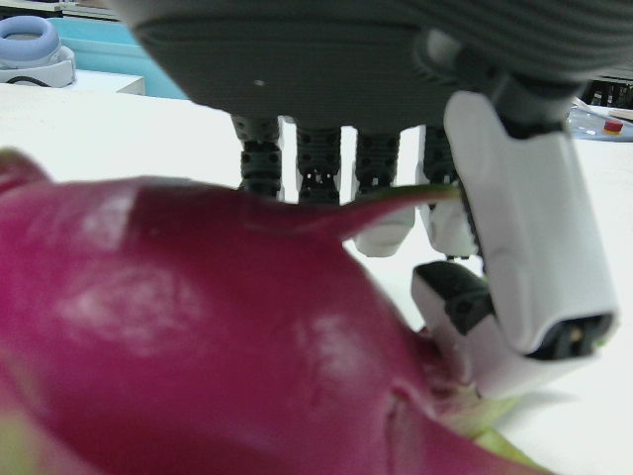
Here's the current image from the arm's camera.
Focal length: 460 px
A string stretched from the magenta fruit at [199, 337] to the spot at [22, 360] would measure 0.03 m.
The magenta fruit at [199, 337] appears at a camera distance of 0.09 m.
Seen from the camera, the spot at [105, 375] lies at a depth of 0.08 m.
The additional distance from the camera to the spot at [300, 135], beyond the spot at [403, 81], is 0.07 m.
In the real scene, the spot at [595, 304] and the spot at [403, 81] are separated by 0.05 m, point to point.
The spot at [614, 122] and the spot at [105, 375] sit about 0.98 m from each other.
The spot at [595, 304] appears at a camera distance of 0.07 m.
